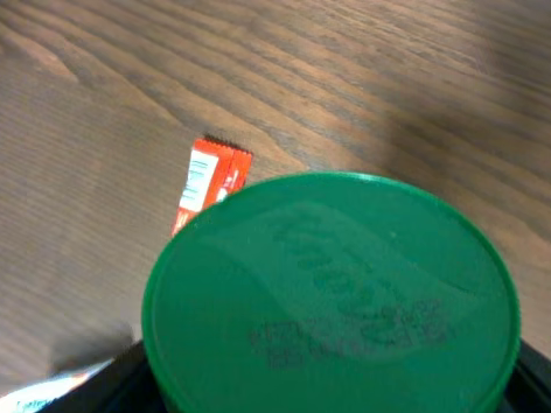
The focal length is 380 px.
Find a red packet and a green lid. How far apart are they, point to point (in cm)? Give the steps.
Red packet: pixel (221, 162), depth ≈ 21.7 cm
Green lid: pixel (329, 310), depth ≈ 7.1 cm
Difference in the image plane ≈ 7.5 cm
Depth difference = 21.7 - 7.1 = 14.6 cm
Total distance = √(difference in the image plane² + depth difference²) = √(7.5² + 14.6²) = 16.4 cm
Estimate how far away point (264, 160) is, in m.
0.22
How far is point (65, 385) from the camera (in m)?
0.20
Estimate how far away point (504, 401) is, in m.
0.07
